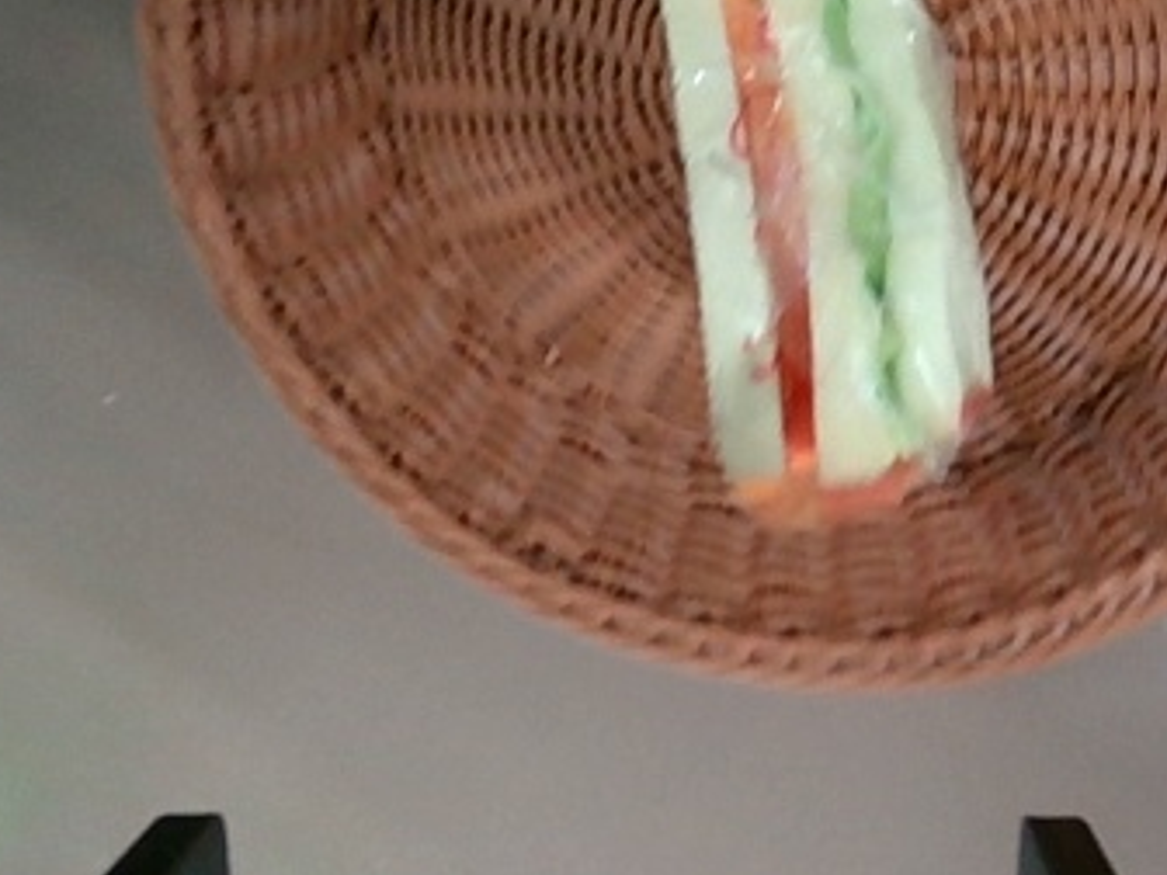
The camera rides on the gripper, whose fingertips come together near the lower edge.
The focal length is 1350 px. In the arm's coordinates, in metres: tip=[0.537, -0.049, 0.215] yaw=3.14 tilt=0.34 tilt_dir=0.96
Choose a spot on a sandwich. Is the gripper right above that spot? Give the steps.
Sandwich: pixel (810, 144)
Spot straight below the gripper: (760, 488)
Offset right in the image ≈ 0.003 m
Offset up in the image ≈ 0.053 m
Image right, in the arm's axes = (cos(yaw), sin(yaw)) = (cos(3.14), sin(3.14)) = (-1.000, 0.002)
Image up, in the arm's axes = (-sin(yaw), cos(yaw)) = (-0.002, -1.000)
Move = offset right × image right + offset up × image up = 0.003 × (-1.000, 0.002) + 0.053 × (-0.002, -1.000) = (-0.003, -0.053) m
Target = tip + move = (0.537, -0.049) + (-0.003, -0.053) = (0.534, -0.102) m
Distance to move = √((-0.003)² + (-0.053)²) = 0.053 m
Lined up (within 0.02 m)? 0.053 ≥ 0.02, so no
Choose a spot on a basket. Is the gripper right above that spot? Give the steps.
Basket: pixel (376, 251)
Spot straight below the gripper: (760, 488)
Offset right in the image ≈ -0.121 m
Offset up in the image ≈ 0.003 m
Image right, in the arm's axes = (cos(yaw), sin(yaw)) = (cos(3.14), sin(3.14)) = (-1.000, 0.002)
Image up, in the arm's axes = (-sin(yaw), cos(yaw)) = (-0.002, -1.000)
Move = offset right × image right + offset up × image up = -0.121 × (-1.000, 0.002) + 0.003 × (-0.002, -1.000) = (0.121, -0.003) m
Target = tip + move = (0.537, -0.049) + (0.121, -0.003) = (0.658, -0.052) m
Distance to move = √(0.121² + (-0.003)²) = 0.121 m
Lined up (within 0.02 m)? 0.121 ≥ 0.02, so no
